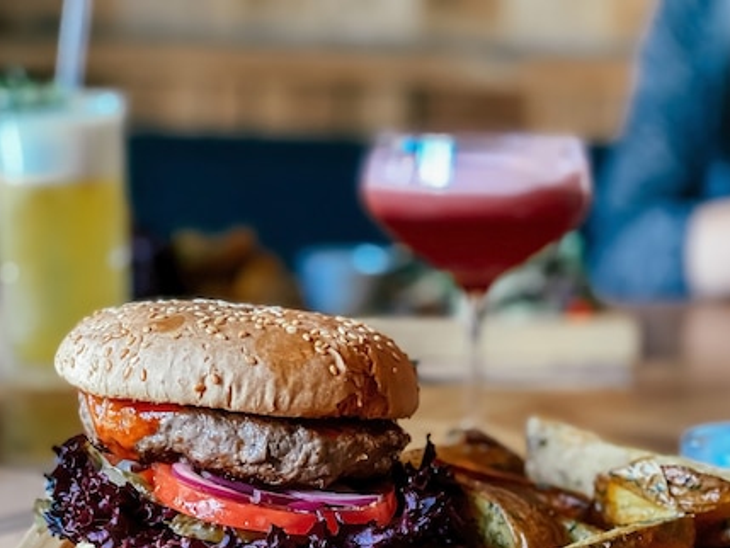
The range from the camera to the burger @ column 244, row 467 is 63.9 centimetres.
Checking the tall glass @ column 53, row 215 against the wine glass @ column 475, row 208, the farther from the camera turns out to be the tall glass.
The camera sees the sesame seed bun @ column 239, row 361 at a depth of 63.1 centimetres.
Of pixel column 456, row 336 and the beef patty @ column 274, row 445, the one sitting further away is pixel column 456, row 336.
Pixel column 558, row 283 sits 121.8 centimetres from the camera.
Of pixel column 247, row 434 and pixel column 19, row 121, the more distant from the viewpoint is pixel column 19, row 121.
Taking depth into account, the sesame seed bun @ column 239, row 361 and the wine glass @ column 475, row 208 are 30.0 centimetres apart.
